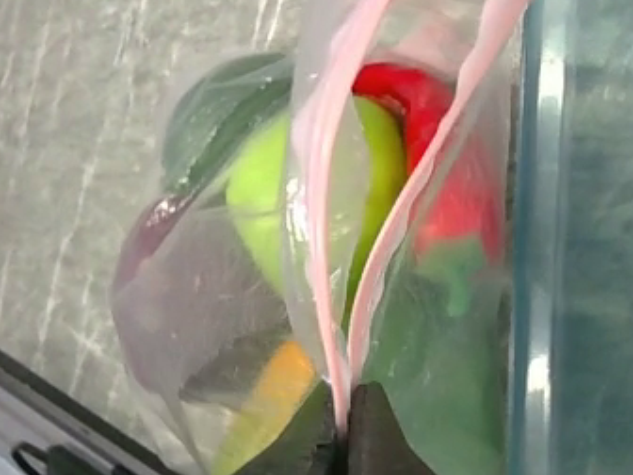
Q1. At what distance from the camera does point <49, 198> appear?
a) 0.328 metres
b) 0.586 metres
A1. b)

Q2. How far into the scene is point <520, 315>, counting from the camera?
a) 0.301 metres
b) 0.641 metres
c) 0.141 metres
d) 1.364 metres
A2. a)

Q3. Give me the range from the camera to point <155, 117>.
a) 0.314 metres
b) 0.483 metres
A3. b)

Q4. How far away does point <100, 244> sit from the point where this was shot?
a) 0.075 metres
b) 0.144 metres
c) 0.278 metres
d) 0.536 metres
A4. d)

